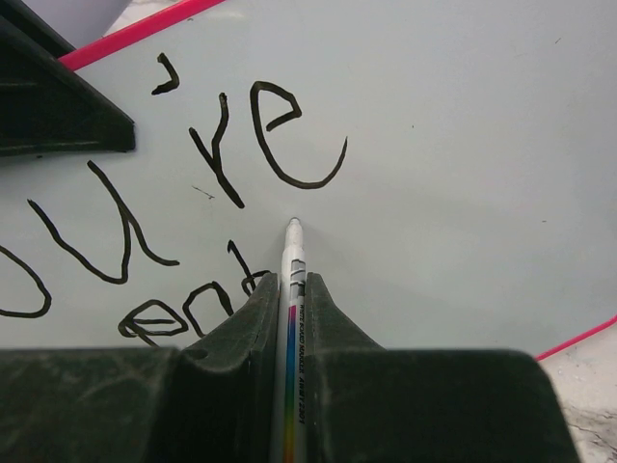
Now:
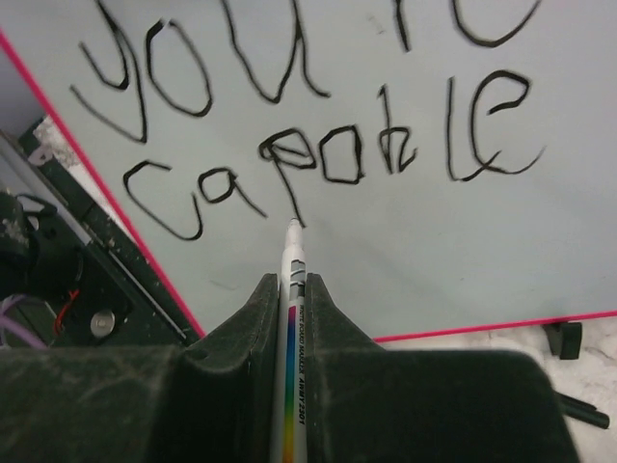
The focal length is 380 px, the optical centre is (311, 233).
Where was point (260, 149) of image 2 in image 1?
[122, 329]
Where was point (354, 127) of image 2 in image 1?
[215, 283]
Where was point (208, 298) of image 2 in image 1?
out of view
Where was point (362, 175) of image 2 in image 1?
hidden
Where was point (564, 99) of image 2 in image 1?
[403, 209]
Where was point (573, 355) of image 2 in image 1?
hidden
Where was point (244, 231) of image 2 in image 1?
hidden
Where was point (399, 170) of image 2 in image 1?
hidden
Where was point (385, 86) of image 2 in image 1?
[233, 239]
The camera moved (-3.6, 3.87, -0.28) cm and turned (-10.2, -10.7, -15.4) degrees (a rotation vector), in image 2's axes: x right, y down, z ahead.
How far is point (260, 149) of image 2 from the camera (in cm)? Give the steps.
Same point in image 1: (122, 329)
Lens distortion: small
With the camera's turn undone = (122, 329) rotated by (10.2, 10.7, 15.4) degrees = (198, 216)
Parallax in y = 216 - 149 = 67 px
Pixels from centre = 216 - 233 = -17 px
Depth = (focal length · move down - pixels from centre · move ahead) / parallax = (380 · 3.87 - (-17) · (-0.28)) / 67 = (1470.6 - 4.76) / 67 = 1465.84 / 67 = 21.9 cm
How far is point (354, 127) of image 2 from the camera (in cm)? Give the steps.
Same point in image 1: (215, 283)
Lens distortion: small
With the camera's turn undone = (215, 283) rotated by (10.2, 10.7, 15.4) degrees = (287, 198)
Parallax in y = 198 - 127 = 71 px
Pixels from centre = 198 - 233 = -35 px
Depth = (focal length · move down - pixels from centre · move ahead) / parallax = (380 · 3.87 - (-35) · (-0.28)) / 71 = (1470.6 - 9.8) / 71 = 1460.8 / 71 = 20.6 cm
